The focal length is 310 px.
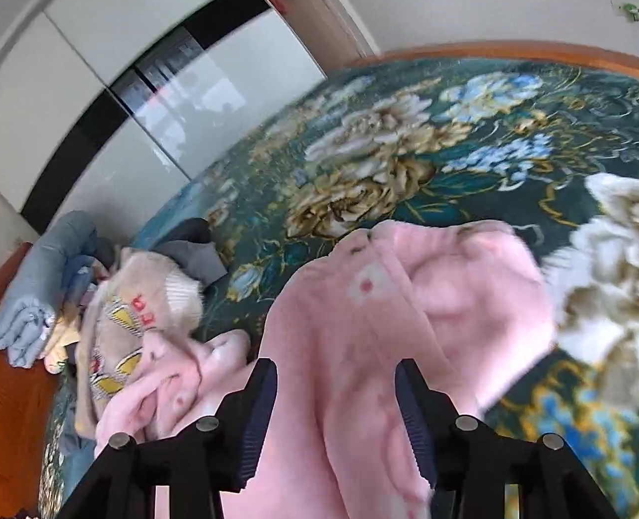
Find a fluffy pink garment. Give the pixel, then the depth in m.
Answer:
(385, 344), 0.156 m

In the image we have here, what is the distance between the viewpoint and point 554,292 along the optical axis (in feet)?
0.524

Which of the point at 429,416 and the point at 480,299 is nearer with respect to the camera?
the point at 429,416

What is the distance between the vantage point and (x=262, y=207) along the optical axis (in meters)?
0.564

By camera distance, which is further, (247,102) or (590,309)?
(247,102)

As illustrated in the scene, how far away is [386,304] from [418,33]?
2.867 metres

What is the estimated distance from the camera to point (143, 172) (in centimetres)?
159.9

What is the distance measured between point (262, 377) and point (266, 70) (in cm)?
189.6

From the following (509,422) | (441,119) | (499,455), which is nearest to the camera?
(499,455)

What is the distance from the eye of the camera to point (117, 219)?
165.2 centimetres

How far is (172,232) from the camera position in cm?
51.4

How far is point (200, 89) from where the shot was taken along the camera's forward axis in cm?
148.6

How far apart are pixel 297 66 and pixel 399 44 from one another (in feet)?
5.066

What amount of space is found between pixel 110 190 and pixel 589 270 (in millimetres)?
2117

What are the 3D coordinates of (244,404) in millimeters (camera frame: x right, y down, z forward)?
(-25, 45, 87)

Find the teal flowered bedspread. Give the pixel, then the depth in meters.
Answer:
[435,146], 0.369 meters

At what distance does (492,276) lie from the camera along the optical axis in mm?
152

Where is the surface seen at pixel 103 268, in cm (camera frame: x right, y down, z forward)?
(-105.5, 1.9, 120.8)

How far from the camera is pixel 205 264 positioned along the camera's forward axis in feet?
1.487
